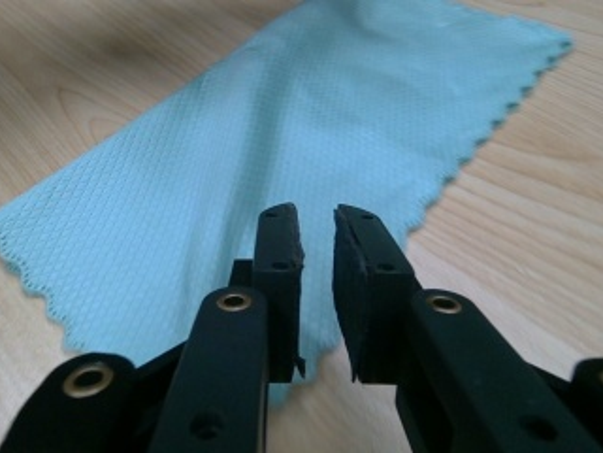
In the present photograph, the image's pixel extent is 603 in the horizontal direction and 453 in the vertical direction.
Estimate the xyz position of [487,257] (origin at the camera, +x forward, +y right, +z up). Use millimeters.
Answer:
(143, 64, -11)

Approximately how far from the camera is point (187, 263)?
0.461 feet

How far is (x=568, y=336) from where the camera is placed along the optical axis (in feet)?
0.420

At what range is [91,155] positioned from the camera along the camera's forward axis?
0.548 ft

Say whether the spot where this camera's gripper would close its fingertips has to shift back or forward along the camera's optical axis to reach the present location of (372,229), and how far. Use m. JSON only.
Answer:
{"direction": "back", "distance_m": 0.019}

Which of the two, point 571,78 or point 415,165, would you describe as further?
point 571,78

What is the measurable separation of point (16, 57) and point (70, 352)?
0.172 m

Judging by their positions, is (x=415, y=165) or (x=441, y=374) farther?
(x=415, y=165)

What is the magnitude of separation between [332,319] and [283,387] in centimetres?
2.5

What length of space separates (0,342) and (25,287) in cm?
1.9

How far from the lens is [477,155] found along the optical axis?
0.170m

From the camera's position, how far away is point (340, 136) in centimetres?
17.2

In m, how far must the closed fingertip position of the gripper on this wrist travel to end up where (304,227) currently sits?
0.035

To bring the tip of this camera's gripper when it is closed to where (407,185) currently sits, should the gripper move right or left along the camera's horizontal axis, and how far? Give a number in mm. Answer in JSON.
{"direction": "right", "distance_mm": 37}

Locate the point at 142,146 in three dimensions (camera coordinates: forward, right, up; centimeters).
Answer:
(17.0, -6.7, 3.4)

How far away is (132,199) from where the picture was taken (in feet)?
0.510

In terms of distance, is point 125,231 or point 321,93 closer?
point 125,231

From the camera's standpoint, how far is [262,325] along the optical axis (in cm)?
6.7

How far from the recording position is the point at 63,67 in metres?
0.202

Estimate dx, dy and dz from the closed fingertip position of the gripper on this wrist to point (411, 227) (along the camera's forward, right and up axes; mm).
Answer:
(35, 36, 8)

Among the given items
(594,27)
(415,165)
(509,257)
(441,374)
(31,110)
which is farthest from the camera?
(594,27)

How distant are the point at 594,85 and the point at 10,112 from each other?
0.891 feet

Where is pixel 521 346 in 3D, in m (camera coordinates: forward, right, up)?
(0.126, 0.066, -0.036)

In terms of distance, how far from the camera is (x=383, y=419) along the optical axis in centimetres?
11.4

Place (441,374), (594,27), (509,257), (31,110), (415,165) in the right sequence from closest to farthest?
(441,374) < (509,257) < (415,165) < (31,110) < (594,27)

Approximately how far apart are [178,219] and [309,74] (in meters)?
0.099

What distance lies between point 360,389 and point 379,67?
151mm
